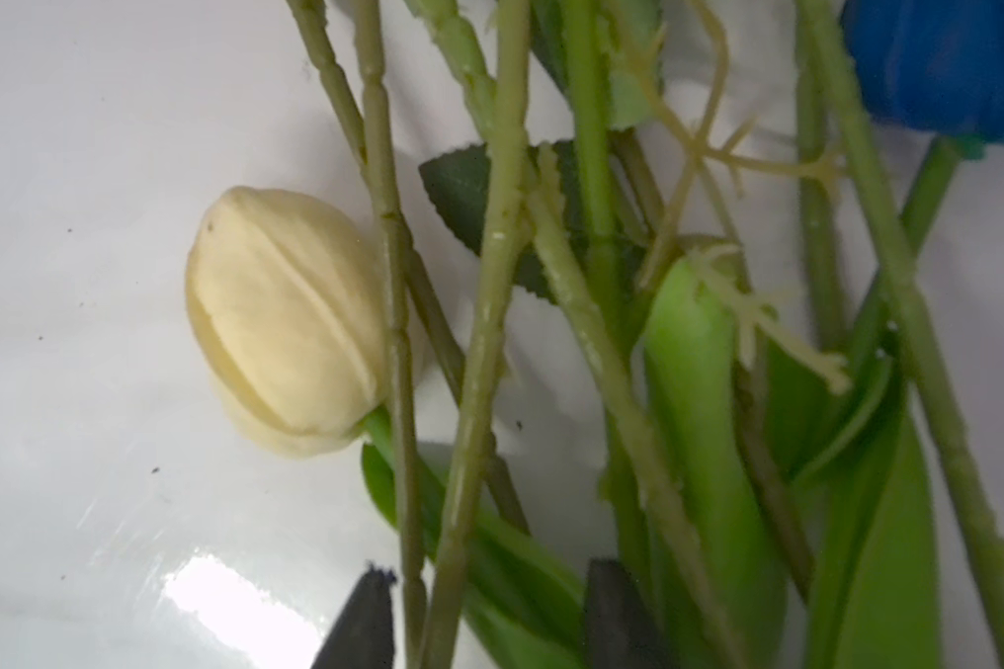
Q1. If the wrist rolled 180 degrees so the camera is upside down, would the blue tulip at (996, 8) show up to the right or left of the white tulip at (285, 268)?
A1. left

Q2. If the picture were mirrored horizontally, on which side of the blue tulip at (996, 8) would the white tulip at (285, 268) show up, right or left?
A2. right

Q3. Which of the white tulip at (285, 268) or the blue tulip at (996, 8) has the larger y coordinate if y increases downward in the image?
A3. the white tulip

